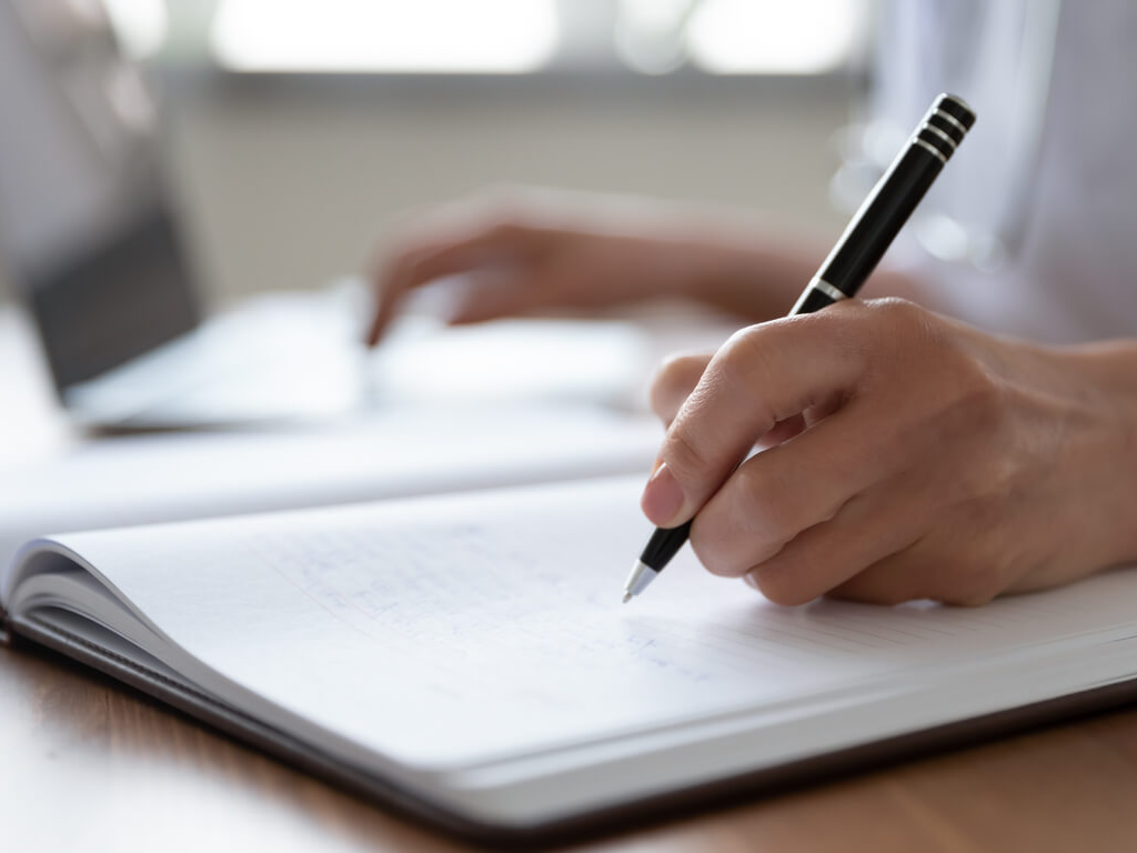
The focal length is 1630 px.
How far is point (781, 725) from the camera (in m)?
0.294
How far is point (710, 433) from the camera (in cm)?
34.0
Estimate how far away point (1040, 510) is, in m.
0.369
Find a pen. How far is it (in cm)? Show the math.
Location: (849, 262)
Edges: (622, 599), (958, 99)
Size in the image = sqrt((958 - 622)^2 + (599 - 99)^2) = 602 px
Real size: about 13.3 cm
Depth = focal length * real size / size in the image = 1630 * 13.3 / 602 = 36.0 cm
